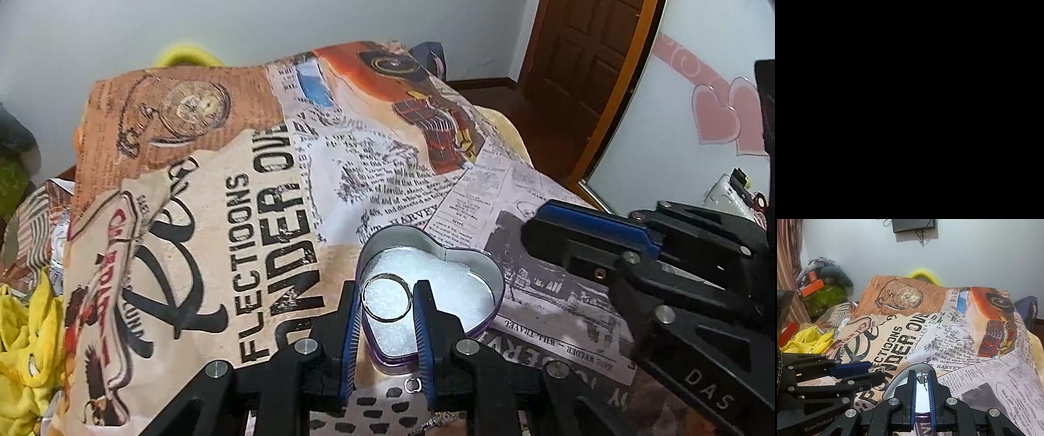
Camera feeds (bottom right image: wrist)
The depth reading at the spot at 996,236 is 88.6cm.
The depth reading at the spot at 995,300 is 54.7cm.
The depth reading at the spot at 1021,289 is 105.7cm.
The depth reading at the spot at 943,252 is 115.3cm.
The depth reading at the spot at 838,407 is 8.1cm.
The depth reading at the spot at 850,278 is 159.3cm.
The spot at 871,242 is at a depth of 126.1cm.
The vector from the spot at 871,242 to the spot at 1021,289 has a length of 165.4cm.
